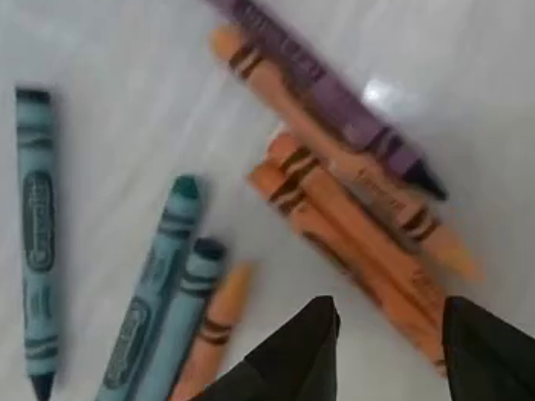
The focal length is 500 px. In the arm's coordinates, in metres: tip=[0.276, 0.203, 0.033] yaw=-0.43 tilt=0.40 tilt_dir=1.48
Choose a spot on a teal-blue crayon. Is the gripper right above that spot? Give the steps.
Teal-blue crayon: at (205, 260)
Where the gripper would land: (392, 315)
Gap right in the image ≈ -0.049 m
Gap up in the image ≈ 0.013 m
Image right, in the arm's axes = (cos(yaw), sin(yaw)) = (cos(-0.43), sin(-0.43)) = (0.909, -0.417)
Image up, in the arm's axes = (-sin(yaw), cos(yaw)) = (0.417, 0.909)
Move = gap right × image right + gap up × image up = -0.049 × (0.909, -0.417) + 0.013 × (0.417, 0.909) = (-0.039, 0.032) m
Target = tip + move = (0.276, 0.203) + (-0.039, 0.032) = (0.237, 0.235) m
Distance to move = √((-0.039)² + 0.032²) = 0.050 m
Lined up (within 0.02 m)? 0.050 ≥ 0.02, so no
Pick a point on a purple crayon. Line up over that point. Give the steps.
Purple crayon: at (372, 136)
Where the gripper would land: (392, 315)
Gap right in the image ≈ -0.004 m
Gap up in the image ≈ 0.042 m
Image right, in the arm's axes = (cos(yaw), sin(yaw)) = (cos(-0.43), sin(-0.43)) = (0.909, -0.417)
Image up, in the arm's axes = (-sin(yaw), cos(yaw)) = (0.417, 0.909)
Move = gap right × image right + gap up × image up = -0.004 × (0.909, -0.417) + 0.042 × (0.417, 0.909) = (0.014, 0.040) m
Target = tip + move = (0.276, 0.203) + (0.014, 0.040) = (0.290, 0.243) m
Distance to move = √(0.014² + 0.040²) = 0.042 m
Lined up before moving (within 0.02 m)? 0.042 ≥ 0.02, so no
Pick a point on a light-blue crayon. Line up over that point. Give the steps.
Light-blue crayon: at (35, 114)
Where the gripper would land: (392, 315)
Gap right in the image ≈ -0.096 m
Gap up in the image ≈ 0.053 m
Image right, in the arm's axes = (cos(yaw), sin(yaw)) = (cos(-0.43), sin(-0.43)) = (0.909, -0.417)
Image up, in the arm's axes = (-sin(yaw), cos(yaw)) = (0.417, 0.909)
Move = gap right × image right + gap up × image up = -0.096 × (0.909, -0.417) + 0.053 × (0.417, 0.909) = (-0.065, 0.088) m
Target = tip + move = (0.276, 0.203) + (-0.065, 0.088) = (0.211, 0.291) m
Distance to move = √((-0.065)² + 0.088²) = 0.109 m
Lined up before moving (within 0.02 m)? 0.109 ≥ 0.02, so no
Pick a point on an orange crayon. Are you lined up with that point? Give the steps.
Orange crayon: at (395, 202)
Where the gripper would land: (392, 315)
Gap right in the image ≈ 0.001 m
Gap up in the image ≈ 0.027 m
Image right, in the arm's axes = (cos(yaw), sin(yaw)) = (cos(-0.43), sin(-0.43)) = (0.909, -0.417)
Image up, in the arm's axes = (-sin(yaw), cos(yaw)) = (0.417, 0.909)
Move = gap right × image right + gap up × image up = 0.001 × (0.909, -0.417) + 0.027 × (0.417, 0.909) = (0.012, 0.024) m
Target = tip + move = (0.276, 0.203) + (0.012, 0.024) = (0.288, 0.227) m
Distance to move = √(0.012² + 0.024²) = 0.027 m
Lined up (within 0.02 m)? 0.027 ≥ 0.02, so no
